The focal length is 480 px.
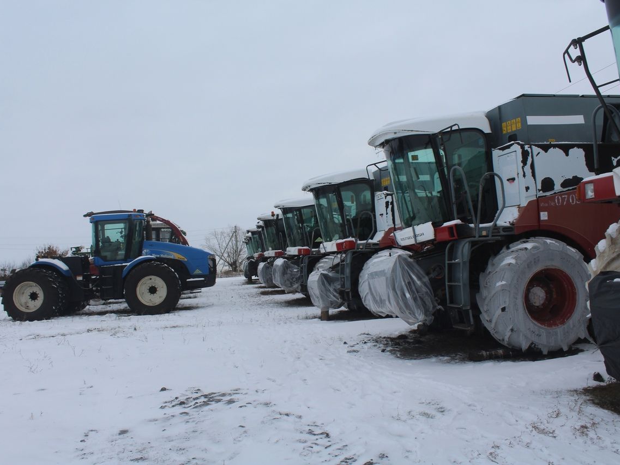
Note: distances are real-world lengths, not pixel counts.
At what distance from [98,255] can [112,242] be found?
47cm

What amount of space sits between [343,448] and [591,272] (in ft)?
8.62

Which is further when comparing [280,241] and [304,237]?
[280,241]

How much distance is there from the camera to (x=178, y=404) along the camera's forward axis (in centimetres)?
424

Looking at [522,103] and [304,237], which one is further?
[304,237]

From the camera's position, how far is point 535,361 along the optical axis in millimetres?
5150

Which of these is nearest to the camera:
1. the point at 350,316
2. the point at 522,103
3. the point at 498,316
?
the point at 498,316

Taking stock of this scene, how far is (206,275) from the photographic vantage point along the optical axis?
13420mm

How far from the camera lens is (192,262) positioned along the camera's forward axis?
13.4m

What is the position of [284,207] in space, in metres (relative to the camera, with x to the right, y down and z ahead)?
(-0.75, -0.75, 14.52)

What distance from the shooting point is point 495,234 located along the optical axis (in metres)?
5.72

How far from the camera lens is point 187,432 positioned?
11.6ft

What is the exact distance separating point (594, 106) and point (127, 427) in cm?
687

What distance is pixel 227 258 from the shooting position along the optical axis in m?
65.3

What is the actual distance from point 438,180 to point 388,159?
806 mm

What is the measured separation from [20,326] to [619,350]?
11.3 m

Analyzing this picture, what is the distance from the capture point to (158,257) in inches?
510

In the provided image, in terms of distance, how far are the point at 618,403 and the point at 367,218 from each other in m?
7.21

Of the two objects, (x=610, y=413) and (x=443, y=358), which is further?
(x=443, y=358)

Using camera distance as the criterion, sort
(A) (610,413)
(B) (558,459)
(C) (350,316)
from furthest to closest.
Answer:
1. (C) (350,316)
2. (A) (610,413)
3. (B) (558,459)

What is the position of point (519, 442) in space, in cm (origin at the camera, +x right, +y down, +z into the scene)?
(131, 131, 302)

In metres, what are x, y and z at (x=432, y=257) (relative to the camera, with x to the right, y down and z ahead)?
(1.59, 0.33, 6.27)

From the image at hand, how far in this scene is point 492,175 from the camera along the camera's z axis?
6.20 metres
